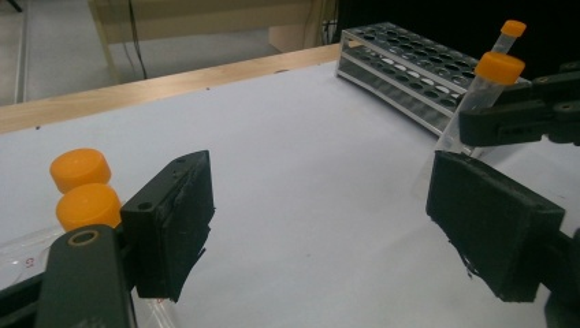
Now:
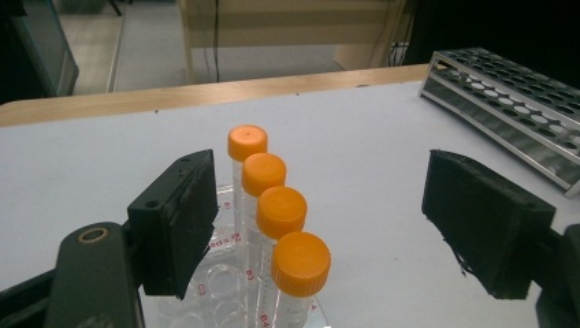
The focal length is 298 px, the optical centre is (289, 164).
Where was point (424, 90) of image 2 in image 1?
[339, 70]
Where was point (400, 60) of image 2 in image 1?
[332, 38]
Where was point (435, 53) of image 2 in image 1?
[343, 32]
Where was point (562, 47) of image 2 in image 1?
[469, 15]
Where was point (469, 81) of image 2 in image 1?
[381, 57]
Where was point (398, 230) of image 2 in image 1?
[312, 223]
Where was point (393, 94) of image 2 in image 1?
[310, 78]
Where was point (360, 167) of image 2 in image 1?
[273, 161]
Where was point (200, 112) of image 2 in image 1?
[94, 123]
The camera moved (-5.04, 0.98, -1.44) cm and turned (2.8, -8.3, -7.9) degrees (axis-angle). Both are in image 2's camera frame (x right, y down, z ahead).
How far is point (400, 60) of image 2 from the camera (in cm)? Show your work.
In image 1: (332, 38)
Lens distortion: small
Corrected for the turn = (332, 38) rotated by (-2.8, 8.3, 7.9) degrees = (392, 61)
Parallax in x = 392 - 400 = -8 px, too small to triangulate
Depth by eye ~ 171.8 cm
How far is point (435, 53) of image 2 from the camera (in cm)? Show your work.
In image 1: (343, 32)
Lens distortion: small
Corrected for the turn = (343, 32) rotated by (-2.8, 8.3, 7.9) degrees = (405, 56)
Parallax in x = 405 - 435 = -30 px
Pixels from centre = 405 - 289 = 116 px
Depth = (focal length * move right - pixels from centre * move ahead) / parallax = (298 * (-5.04) - 116 * (-1.44)) / (-30) = (-1501.92 - (-167.04)) / (-30) = -1334.88 / (-30) = 44.5 cm
